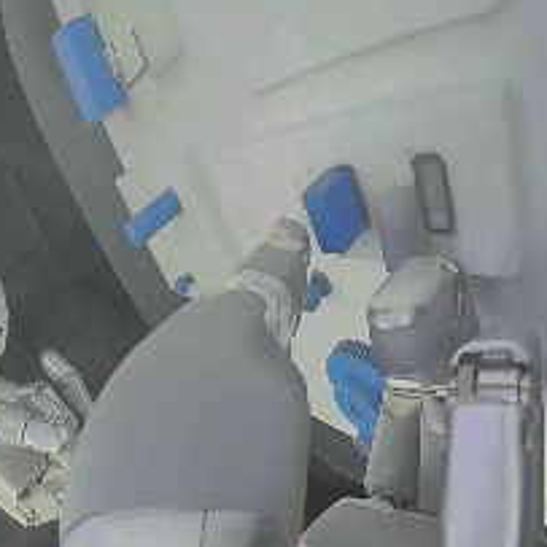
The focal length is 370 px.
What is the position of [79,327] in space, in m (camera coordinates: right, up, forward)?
(-0.645, -0.132, 1.146)

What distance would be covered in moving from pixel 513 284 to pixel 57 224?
3.925 ft

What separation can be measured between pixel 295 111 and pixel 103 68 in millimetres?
175

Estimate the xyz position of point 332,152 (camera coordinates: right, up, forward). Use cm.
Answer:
(2.2, 3.7, 13.5)

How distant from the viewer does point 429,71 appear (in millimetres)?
96

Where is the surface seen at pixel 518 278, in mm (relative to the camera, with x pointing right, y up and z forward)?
(83, -1, 106)

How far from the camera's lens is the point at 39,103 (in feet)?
1.735

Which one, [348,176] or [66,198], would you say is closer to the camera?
[348,176]

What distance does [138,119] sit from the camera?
262mm

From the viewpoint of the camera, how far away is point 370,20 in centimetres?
9.4

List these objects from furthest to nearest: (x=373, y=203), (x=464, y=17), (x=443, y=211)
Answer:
(x=373, y=203) → (x=443, y=211) → (x=464, y=17)

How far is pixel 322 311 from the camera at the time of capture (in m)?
0.221

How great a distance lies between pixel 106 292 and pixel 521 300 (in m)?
1.283

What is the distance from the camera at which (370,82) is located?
11.2 centimetres

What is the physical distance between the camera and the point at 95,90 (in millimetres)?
241

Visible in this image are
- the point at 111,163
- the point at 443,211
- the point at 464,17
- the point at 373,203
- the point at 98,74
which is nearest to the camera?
the point at 464,17

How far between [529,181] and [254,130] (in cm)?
12.0

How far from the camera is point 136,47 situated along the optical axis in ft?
0.565

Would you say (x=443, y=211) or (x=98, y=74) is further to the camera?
(x=98, y=74)

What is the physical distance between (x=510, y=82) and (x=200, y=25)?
132mm

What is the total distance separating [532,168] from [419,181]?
0.036 meters

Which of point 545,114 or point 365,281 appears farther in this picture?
point 365,281

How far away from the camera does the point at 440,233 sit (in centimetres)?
11.5
